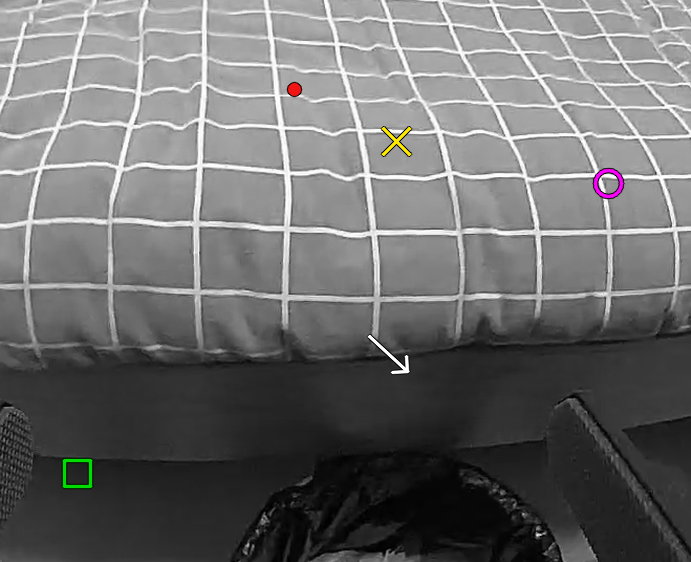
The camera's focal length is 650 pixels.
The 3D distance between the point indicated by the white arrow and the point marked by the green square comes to 52.9 cm.
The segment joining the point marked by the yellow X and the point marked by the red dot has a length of 8.3 cm.
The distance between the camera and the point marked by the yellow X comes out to 38.6 cm.
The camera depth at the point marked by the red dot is 41.5 cm.
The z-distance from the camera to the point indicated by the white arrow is 43.0 cm.
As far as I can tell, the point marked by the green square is 74.9 cm from the camera.
